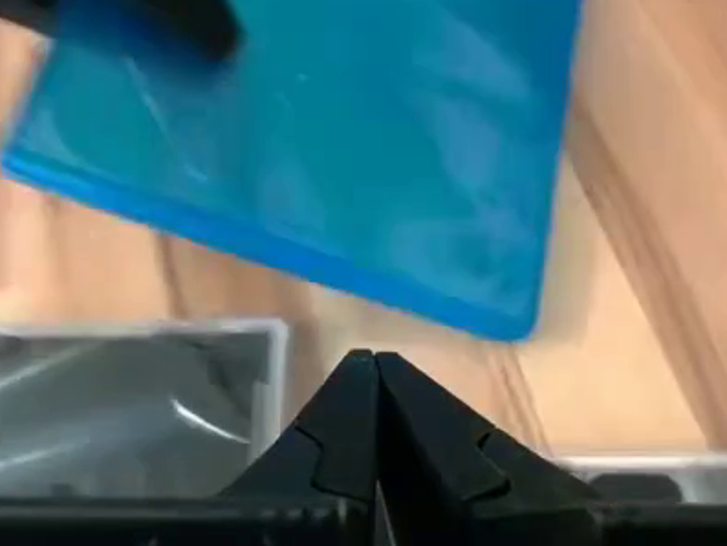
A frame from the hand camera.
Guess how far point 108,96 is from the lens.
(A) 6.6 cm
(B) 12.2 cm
(B)

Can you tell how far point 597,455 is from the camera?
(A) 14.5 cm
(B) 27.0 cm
(A)

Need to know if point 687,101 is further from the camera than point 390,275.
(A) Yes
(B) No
(A)

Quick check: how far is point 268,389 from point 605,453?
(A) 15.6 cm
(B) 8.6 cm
(B)

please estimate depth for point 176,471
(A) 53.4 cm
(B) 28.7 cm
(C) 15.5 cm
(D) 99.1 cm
(C)

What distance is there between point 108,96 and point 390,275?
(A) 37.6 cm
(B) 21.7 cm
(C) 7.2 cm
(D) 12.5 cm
(C)

